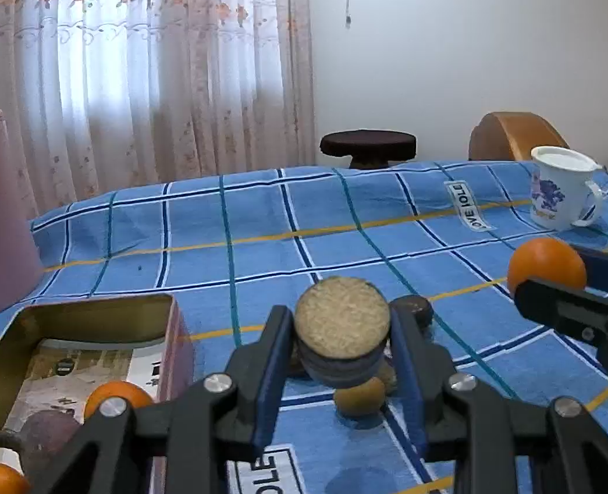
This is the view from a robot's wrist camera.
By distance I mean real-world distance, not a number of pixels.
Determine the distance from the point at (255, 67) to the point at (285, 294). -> 193.7 centimetres
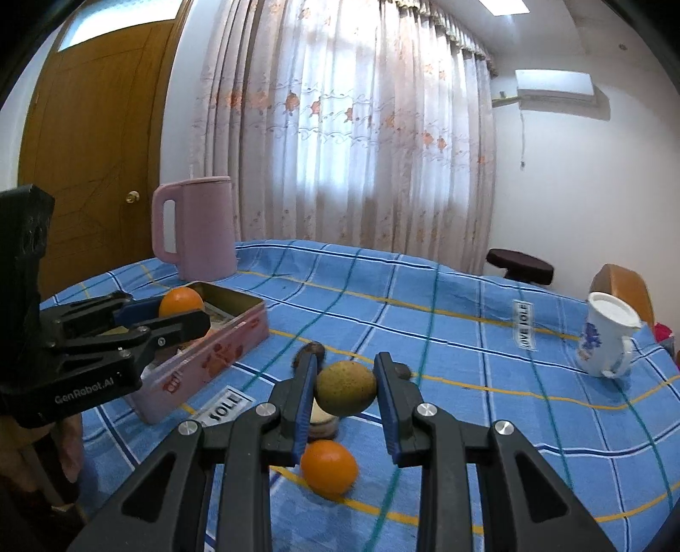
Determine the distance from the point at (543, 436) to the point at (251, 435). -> 25.0 centimetres
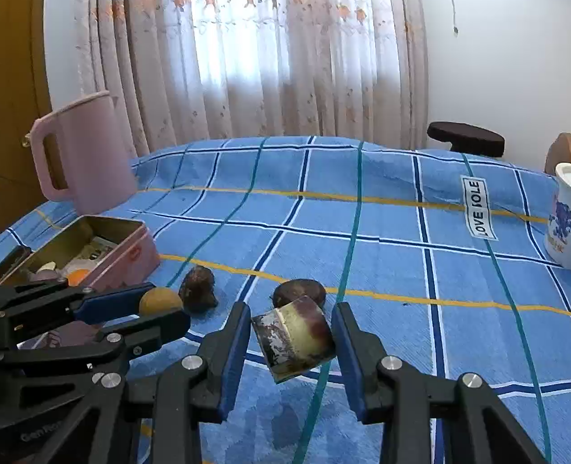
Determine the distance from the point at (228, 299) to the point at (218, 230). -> 11.7 centimetres
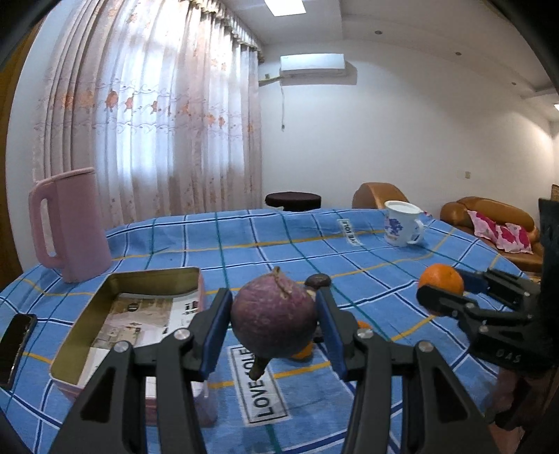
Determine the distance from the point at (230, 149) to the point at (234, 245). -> 184.2 centimetres
